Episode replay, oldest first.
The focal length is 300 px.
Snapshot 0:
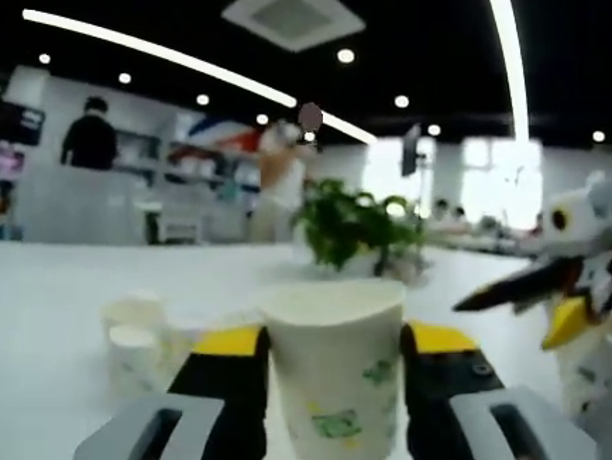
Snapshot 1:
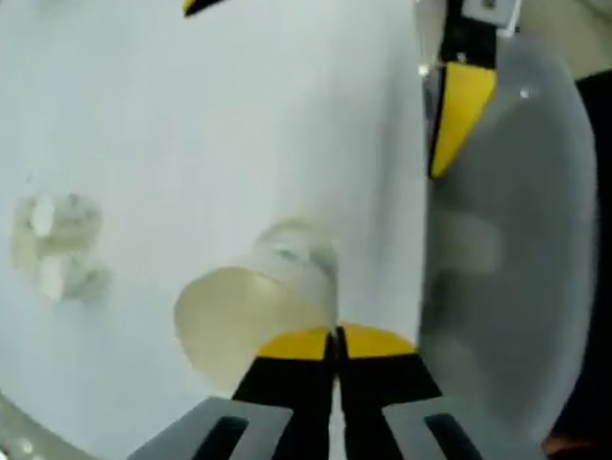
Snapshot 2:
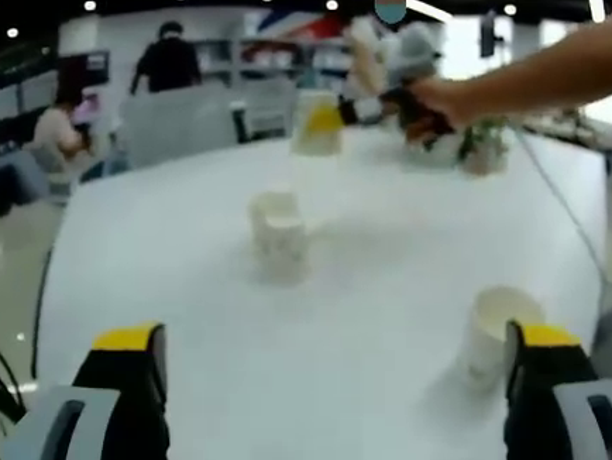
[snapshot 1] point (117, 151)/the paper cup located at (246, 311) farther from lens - point (117, 151)
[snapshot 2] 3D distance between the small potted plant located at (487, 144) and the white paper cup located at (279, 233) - 730 millimetres
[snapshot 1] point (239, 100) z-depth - 309 millimetres
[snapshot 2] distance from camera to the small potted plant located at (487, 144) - 755 millimetres
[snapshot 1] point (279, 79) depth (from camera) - 307 millimetres
